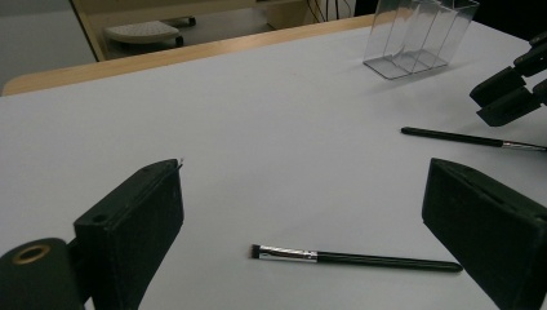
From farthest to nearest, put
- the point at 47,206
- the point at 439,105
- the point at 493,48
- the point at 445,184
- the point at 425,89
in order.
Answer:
the point at 493,48 > the point at 425,89 > the point at 439,105 > the point at 47,206 > the point at 445,184

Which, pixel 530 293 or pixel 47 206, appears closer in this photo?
pixel 530 293

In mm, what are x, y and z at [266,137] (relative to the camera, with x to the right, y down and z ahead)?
(-8, -18, 291)

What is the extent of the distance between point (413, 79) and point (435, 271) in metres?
0.279

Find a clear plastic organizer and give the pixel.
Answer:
(418,35)

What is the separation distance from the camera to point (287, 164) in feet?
0.866

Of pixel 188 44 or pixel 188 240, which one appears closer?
pixel 188 240

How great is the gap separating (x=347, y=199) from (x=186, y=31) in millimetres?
2031

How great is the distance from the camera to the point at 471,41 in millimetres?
489

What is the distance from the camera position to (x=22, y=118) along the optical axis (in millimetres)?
299

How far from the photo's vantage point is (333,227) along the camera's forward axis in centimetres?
21.8

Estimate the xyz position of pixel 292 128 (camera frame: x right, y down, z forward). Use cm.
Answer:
(1.9, -2.8, 30.2)

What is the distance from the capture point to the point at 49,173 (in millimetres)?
246

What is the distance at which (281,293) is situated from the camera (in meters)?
0.181

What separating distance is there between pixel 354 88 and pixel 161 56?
0.308 m

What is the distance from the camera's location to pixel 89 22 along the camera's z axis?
1.166 m

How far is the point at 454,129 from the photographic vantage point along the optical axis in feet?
1.019

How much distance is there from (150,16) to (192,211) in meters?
1.351
